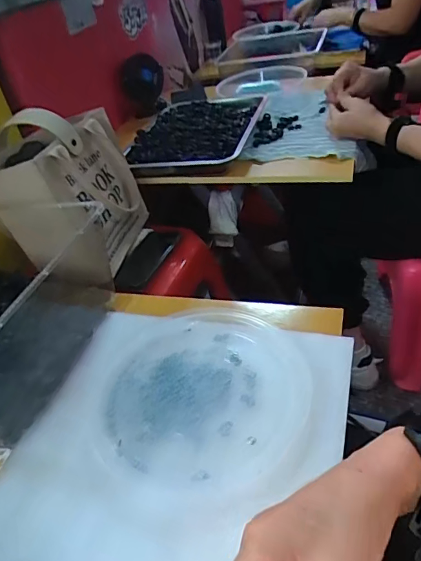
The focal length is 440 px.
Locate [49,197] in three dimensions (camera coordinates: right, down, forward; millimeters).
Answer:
(-244, -126, 671)

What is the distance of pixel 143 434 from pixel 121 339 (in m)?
0.155

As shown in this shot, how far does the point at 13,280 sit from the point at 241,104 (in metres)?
0.639

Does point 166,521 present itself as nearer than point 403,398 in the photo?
Yes

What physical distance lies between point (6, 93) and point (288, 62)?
2.076 ft

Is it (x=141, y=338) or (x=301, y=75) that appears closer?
(x=141, y=338)

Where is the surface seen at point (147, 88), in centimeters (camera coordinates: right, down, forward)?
(-16.4, -50.3, 115.7)

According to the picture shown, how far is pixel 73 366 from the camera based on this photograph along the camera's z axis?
564 mm

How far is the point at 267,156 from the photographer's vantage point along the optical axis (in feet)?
2.825

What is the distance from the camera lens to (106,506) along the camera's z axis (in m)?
0.419

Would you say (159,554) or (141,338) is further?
(141,338)

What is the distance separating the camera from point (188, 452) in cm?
45.0

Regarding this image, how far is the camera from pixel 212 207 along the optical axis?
1.019 metres

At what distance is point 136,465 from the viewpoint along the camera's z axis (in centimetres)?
44.9

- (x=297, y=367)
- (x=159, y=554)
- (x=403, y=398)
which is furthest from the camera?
(x=403, y=398)

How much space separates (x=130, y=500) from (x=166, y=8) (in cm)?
143.7

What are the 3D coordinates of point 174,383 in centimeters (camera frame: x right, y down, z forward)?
(-4.3, 12.2, 52.1)

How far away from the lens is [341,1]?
1.249 metres

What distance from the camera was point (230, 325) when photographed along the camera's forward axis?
22.75 inches

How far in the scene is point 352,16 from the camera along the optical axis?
3.728 ft

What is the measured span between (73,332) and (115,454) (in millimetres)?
198

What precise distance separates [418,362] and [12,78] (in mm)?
1024

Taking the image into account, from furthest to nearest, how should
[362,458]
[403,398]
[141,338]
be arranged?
[403,398] → [141,338] → [362,458]
